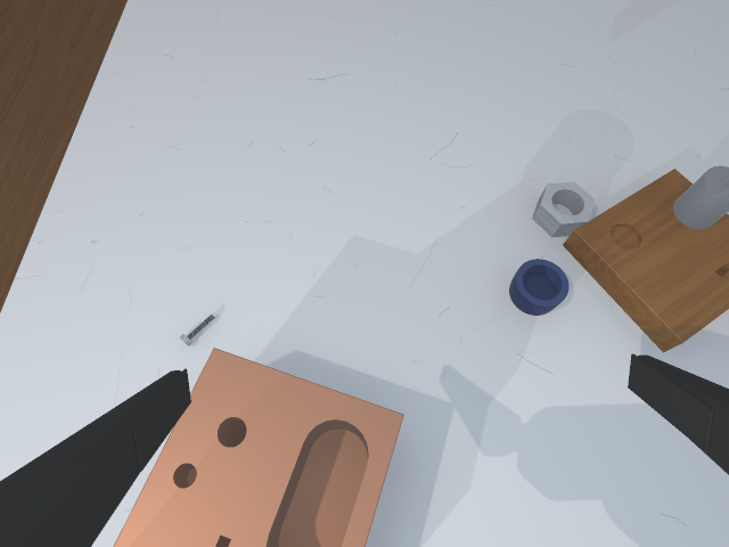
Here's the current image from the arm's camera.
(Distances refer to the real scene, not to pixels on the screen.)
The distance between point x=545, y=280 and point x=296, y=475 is 18.8 centimeters.
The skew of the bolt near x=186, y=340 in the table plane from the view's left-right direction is 48 degrees.
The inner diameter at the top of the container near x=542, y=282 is 2.4 centimeters.
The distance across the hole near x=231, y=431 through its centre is 1.3 centimeters.
